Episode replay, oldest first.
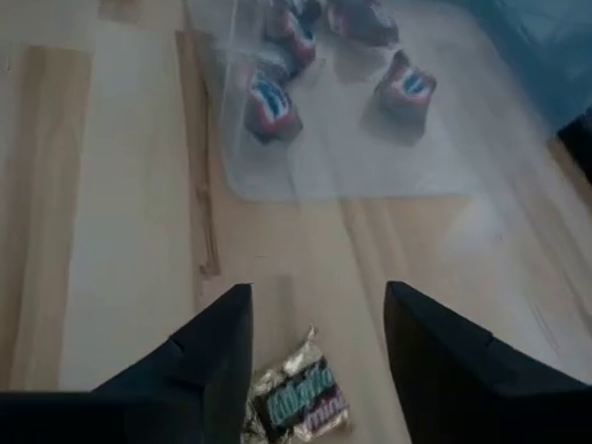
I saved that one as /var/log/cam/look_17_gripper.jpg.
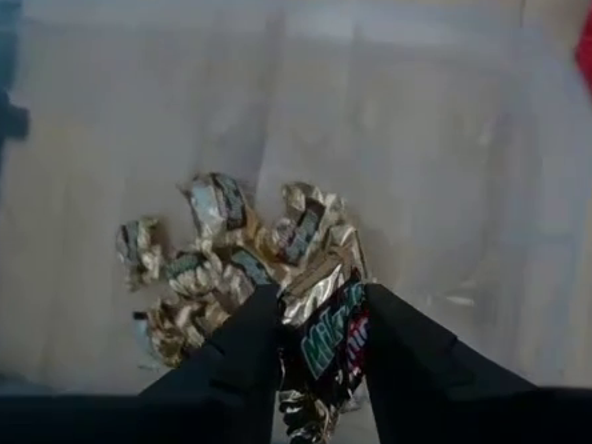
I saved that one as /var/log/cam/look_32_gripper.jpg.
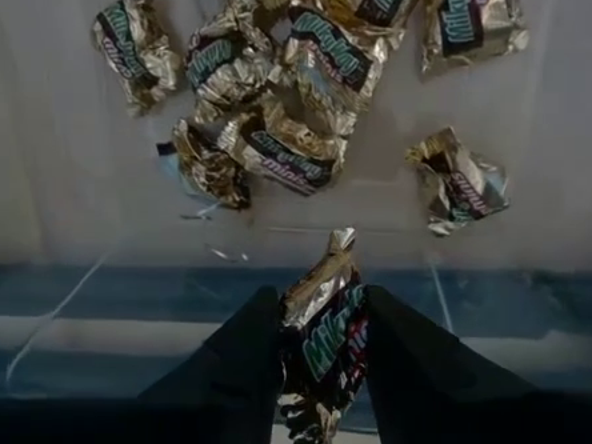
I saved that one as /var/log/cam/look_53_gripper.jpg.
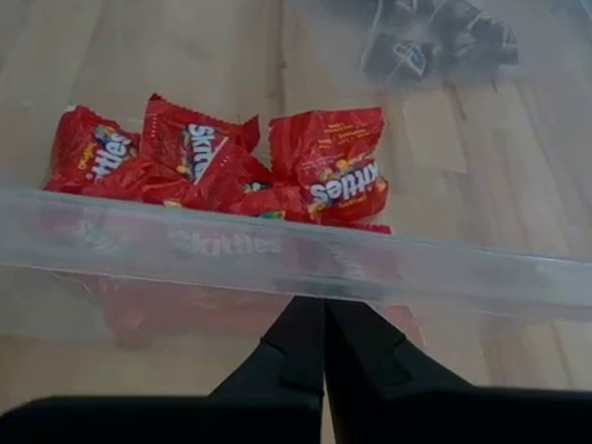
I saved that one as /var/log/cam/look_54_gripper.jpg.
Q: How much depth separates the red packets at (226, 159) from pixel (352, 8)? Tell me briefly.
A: My estimate is 0.153 m.
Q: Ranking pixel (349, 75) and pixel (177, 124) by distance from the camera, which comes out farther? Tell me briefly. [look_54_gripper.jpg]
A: Pixel (349, 75), I'd say.
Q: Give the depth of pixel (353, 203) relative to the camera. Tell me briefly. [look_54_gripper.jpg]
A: 0.241 m from the camera.
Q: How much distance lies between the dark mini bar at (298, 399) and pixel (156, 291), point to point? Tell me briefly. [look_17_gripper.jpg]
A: Roughly 0.061 m in a straight line.
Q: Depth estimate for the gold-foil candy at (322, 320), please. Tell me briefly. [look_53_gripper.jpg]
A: The gold-foil candy at (322, 320) sits about 0.095 m away.
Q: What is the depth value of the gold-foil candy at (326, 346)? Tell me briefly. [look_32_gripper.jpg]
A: It's about 0.093 m away.
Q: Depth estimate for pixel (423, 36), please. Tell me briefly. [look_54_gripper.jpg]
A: 0.388 m from the camera.
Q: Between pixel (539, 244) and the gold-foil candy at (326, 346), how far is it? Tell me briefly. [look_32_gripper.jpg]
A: Somewhere around 0.189 m.
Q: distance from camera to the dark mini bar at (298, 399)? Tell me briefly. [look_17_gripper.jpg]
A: Close to 0.133 m.
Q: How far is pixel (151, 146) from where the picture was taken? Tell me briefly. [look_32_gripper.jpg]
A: Around 0.281 m.
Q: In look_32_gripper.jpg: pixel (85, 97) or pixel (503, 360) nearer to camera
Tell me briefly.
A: Pixel (503, 360).
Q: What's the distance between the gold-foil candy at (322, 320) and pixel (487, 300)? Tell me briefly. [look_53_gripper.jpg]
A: It comes to 0.138 m.
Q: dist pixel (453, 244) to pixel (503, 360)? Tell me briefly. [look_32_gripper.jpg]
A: Somewhere around 0.066 m.
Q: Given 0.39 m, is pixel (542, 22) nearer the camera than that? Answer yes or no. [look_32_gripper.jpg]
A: yes
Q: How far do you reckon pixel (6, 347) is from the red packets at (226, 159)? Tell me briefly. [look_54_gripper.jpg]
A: Roughly 0.139 m in a straight line.
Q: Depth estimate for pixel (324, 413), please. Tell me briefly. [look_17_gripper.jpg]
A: About 0.133 m.
